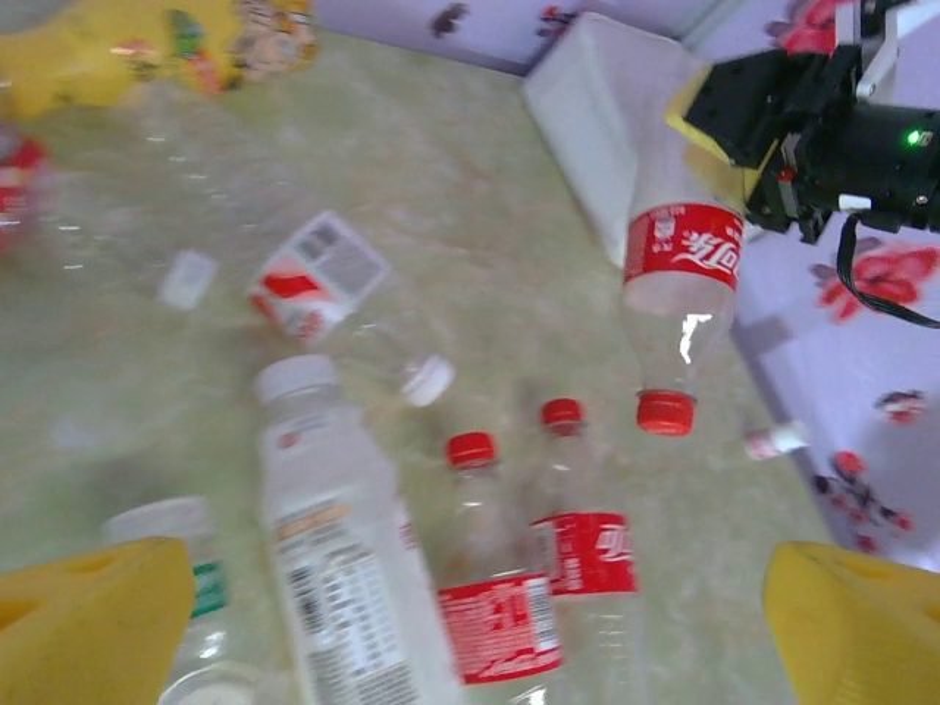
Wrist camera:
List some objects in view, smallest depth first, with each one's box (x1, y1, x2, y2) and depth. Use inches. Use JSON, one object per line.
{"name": "white plastic bottle", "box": [257, 355, 463, 705], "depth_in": 9.6}
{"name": "clear plastic bottle", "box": [103, 496, 260, 705], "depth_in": 10.1}
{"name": "clear plastic bottle", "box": [432, 432, 574, 705], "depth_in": 11.3}
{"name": "yellow snack bag", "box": [0, 0, 316, 118], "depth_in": 11.6}
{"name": "clear plastic bottle", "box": [34, 170, 179, 301], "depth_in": 11.9}
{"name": "clear plastic bottle", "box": [125, 81, 454, 405], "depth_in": 12.0}
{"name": "white box", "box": [523, 13, 702, 266], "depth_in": 21.9}
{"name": "clear plastic bottle", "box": [706, 422, 809, 469], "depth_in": 21.9}

